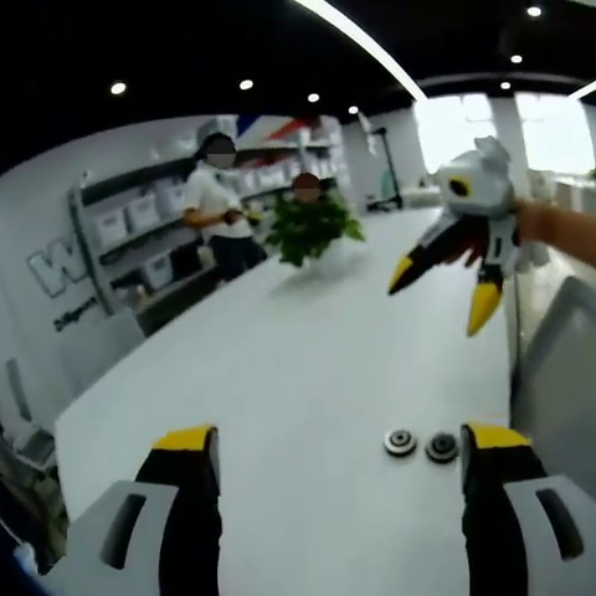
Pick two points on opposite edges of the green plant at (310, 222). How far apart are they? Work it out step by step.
Actual size ~ 30.1 cm
Edges: (267, 241), (346, 208)
Size in pixels = sqrt((346 - 267)**2 + (241 - 208)**2) = 86 px
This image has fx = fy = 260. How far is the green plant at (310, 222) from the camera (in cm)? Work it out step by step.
Distance = focal length * actual size / size in pixels = 260 * 30.1 / 86 = 91.0 cm
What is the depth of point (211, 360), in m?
0.64
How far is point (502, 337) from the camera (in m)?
0.44
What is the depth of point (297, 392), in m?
0.47
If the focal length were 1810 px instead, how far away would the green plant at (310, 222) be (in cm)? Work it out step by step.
Distance = focal length * actual size / size in pixels = 1810 * 30.1 / 86 = 633.5 cm
